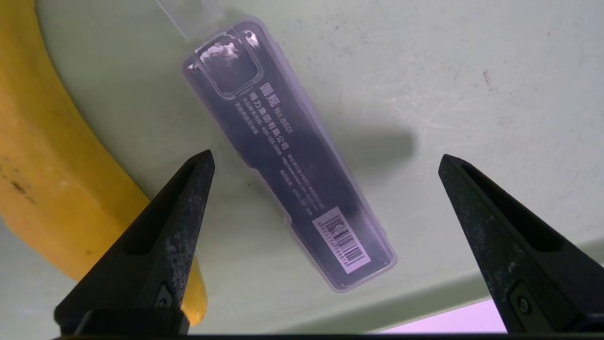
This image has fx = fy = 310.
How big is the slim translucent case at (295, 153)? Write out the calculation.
Physical size ≈ 12.4 cm
Opposite edges: (214, 35), (378, 274)
Size in pixels = √((378 - 214)² + (274 - 35)²) = 290 px
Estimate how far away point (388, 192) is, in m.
0.147
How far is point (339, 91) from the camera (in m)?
0.129
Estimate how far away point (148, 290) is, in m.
0.068
